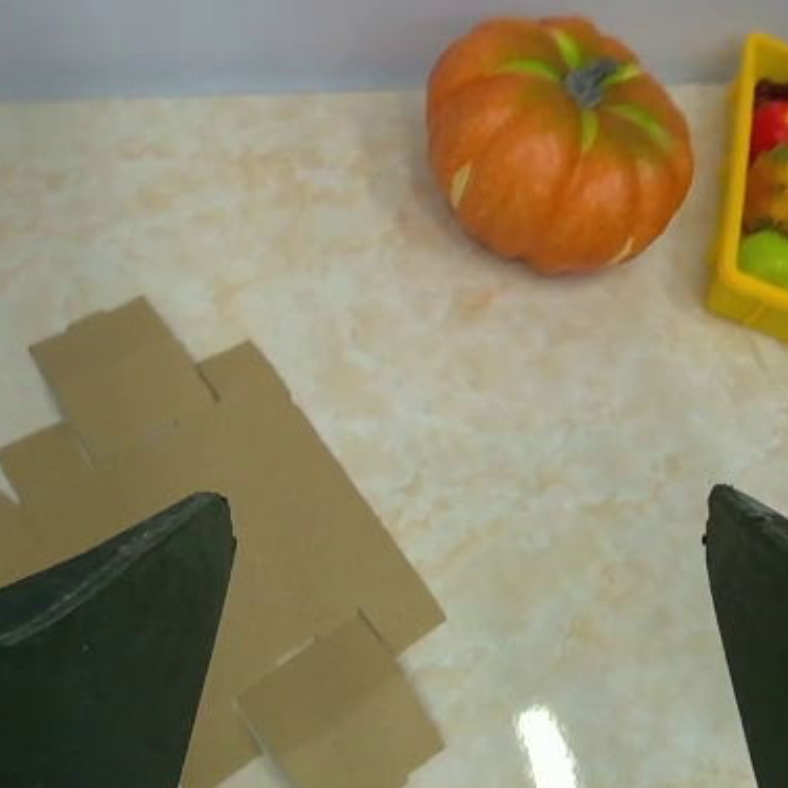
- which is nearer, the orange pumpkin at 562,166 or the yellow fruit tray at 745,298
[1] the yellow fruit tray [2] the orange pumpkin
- 2
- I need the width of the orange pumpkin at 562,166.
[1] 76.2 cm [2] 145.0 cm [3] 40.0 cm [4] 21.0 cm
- 4
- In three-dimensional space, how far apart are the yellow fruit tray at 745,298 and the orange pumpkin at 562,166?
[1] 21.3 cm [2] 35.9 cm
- 1
